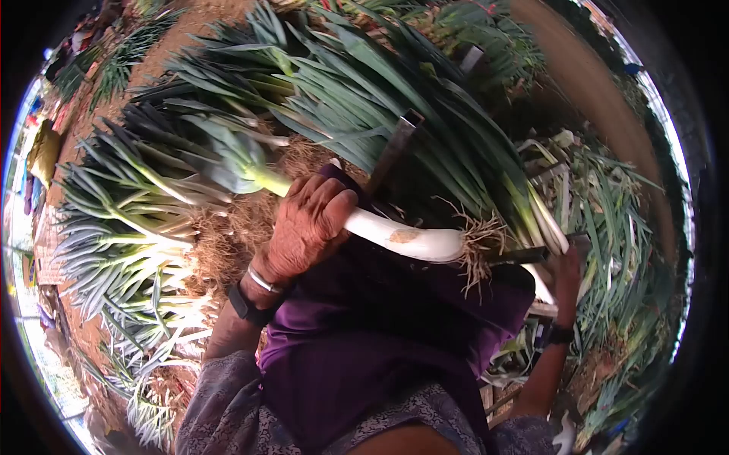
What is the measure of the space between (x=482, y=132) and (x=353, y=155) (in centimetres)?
29.9

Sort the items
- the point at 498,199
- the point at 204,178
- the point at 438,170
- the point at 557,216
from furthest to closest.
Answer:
1. the point at 557,216
2. the point at 204,178
3. the point at 498,199
4. the point at 438,170

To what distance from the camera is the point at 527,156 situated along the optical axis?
0.775 meters

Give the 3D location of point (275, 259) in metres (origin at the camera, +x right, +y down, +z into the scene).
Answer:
(-0.092, 0.042, 0.244)

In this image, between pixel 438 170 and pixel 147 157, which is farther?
pixel 147 157

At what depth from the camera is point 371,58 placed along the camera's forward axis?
33.5cm

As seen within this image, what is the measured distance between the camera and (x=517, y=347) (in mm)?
733

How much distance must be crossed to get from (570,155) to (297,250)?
4.162ft

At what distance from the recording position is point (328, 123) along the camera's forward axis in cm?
49.8

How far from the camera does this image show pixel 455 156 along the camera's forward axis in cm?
39.9

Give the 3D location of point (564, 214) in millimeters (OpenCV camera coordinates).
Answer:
(885, -32, 716)

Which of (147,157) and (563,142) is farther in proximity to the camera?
(563,142)

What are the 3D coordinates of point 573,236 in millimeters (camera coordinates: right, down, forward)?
(722, 49, 538)

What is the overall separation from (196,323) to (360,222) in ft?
2.429

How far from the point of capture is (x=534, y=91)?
969 millimetres

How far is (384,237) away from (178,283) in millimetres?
749

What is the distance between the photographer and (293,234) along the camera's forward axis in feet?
0.767

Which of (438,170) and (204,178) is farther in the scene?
(204,178)

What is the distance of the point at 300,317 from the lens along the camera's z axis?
1.111ft

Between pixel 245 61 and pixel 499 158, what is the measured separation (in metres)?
0.999

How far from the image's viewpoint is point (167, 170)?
0.536 metres

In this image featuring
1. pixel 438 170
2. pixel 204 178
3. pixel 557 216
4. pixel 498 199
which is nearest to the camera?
pixel 438 170

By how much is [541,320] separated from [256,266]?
1.739 ft
